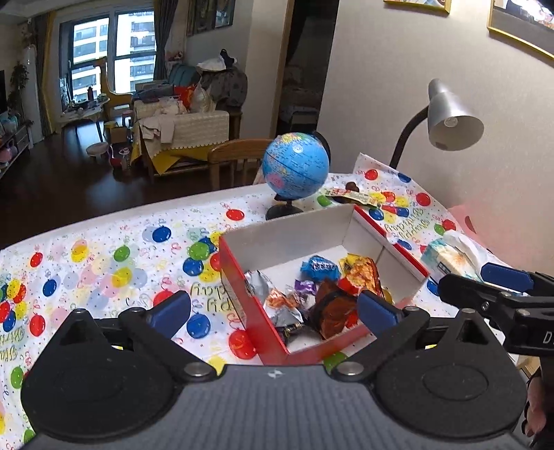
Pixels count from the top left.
1. If the globe is tapped gently on its left side as the camera sees it, so it shifts a bit, are the lamp and the globe closer together or further apart afterwards?
Closer together
2. Does moving the globe rightward, as the camera sees it, eat into the gap between it and the lamp?
Yes
